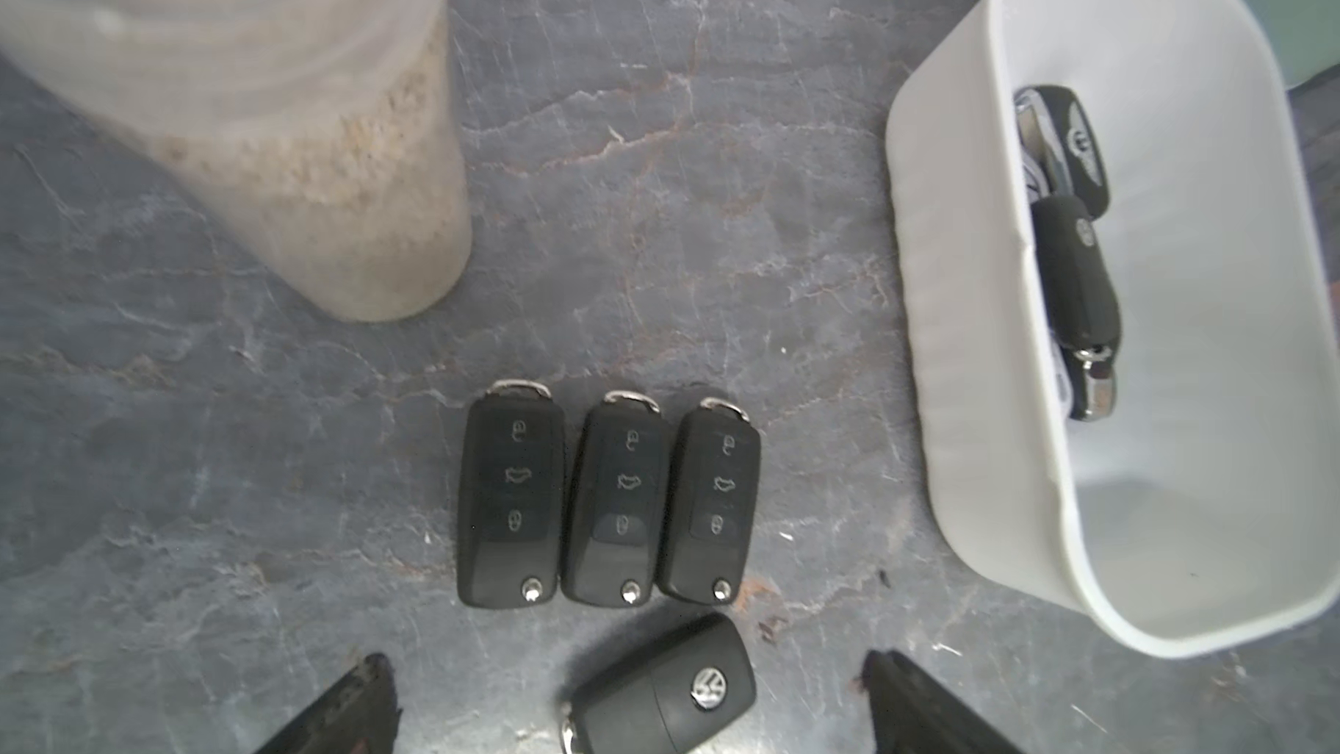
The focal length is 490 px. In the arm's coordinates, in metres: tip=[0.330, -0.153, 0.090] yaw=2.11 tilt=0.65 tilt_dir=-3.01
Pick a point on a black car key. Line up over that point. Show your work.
Black car key: pixel (681, 688)
Where the gripper would land: (569, 587)
Offset right in the picture ≈ 0.038 m
Offset up in the picture ≈ -0.033 m
Picture right, in the arm's axes = (cos(yaw), sin(yaw)) = (cos(2.11), sin(2.11)) = (-0.513, 0.858)
Picture up, in the arm's axes = (-sin(yaw), cos(yaw)) = (-0.858, -0.513)
Move = offset right × picture right + offset up × picture up = 0.038 × (-0.513, 0.858) + (-0.033) × (-0.858, -0.513) = (0.009, 0.050) m
Goal = tip + move = (0.330, -0.153) + (0.009, 0.050) = (0.339, -0.103) m
Length of the move = √(0.009² + 0.050²) = 0.051 m
Lined up already (within 0.02 m)? 0.051 ≥ 0.02, so no
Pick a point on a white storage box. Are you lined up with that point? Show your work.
White storage box: pixel (1161, 516)
Where the gripper would land: (569, 587)
Offset right in the picture ≈ 0.288 m
Offset up in the picture ≈ 0.012 m
Picture right, in the arm's axes = (cos(yaw), sin(yaw)) = (cos(2.11), sin(2.11)) = (-0.513, 0.858)
Picture up, in the arm's axes = (-sin(yaw), cos(yaw)) = (-0.858, -0.513)
Move = offset right × picture right + offset up × picture up = 0.288 × (-0.513, 0.858) + 0.012 × (-0.858, -0.513) = (-0.158, 0.241) m
Goal = tip + move = (0.330, -0.153) + (-0.158, 0.241) = (0.172, 0.088) m
Length of the move = √((-0.158)² + 0.241²) = 0.288 m
Lined up (within 0.02 m)? 0.288 ≥ 0.02, so no
